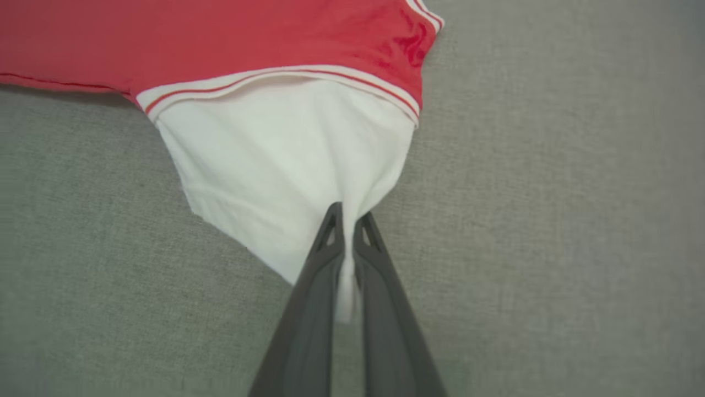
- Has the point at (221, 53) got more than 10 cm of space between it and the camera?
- yes
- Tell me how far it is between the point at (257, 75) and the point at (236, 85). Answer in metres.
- It's about 0.014 m.
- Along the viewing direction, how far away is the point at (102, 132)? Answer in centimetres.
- It's 15.7 cm away.
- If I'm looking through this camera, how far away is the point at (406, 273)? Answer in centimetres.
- Roughly 14.8 cm from the viewpoint.
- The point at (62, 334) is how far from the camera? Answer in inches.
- That's 5.4 in.
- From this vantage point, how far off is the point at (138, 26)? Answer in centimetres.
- Depth: 16.9 cm.
